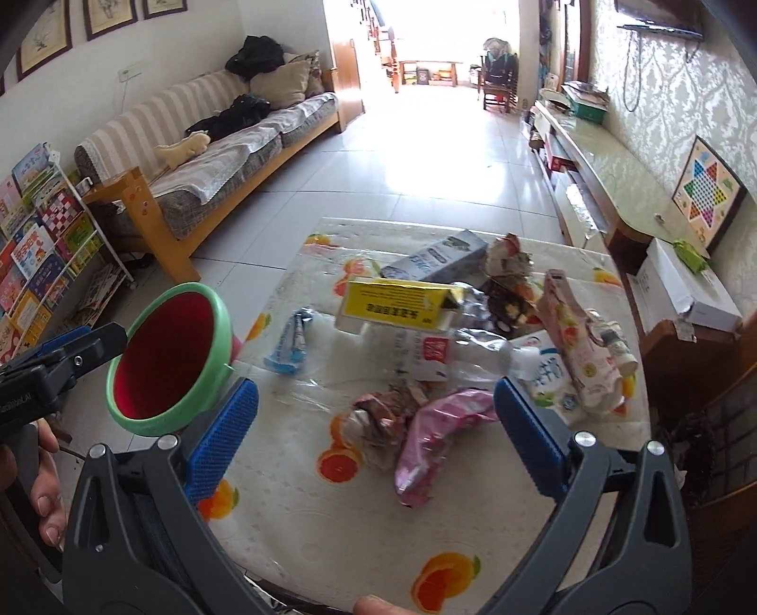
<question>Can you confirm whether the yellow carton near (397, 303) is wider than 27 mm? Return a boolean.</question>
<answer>true</answer>
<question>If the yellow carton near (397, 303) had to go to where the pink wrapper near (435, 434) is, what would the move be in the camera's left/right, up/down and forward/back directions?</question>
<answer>right 28 mm; down 106 mm; back 67 mm</answer>
